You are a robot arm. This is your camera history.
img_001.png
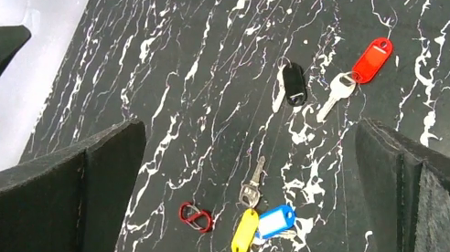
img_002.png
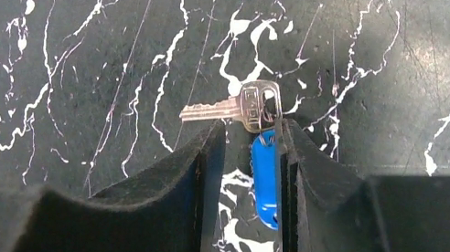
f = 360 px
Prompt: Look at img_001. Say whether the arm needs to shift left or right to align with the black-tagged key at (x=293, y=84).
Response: Right.

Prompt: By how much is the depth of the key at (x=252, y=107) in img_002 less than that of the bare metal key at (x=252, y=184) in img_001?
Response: 20.0 cm.

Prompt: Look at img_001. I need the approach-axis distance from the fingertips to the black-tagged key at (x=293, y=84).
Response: 15.6 cm.

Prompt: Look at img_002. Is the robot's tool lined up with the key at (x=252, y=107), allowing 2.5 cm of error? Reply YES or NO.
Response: YES.

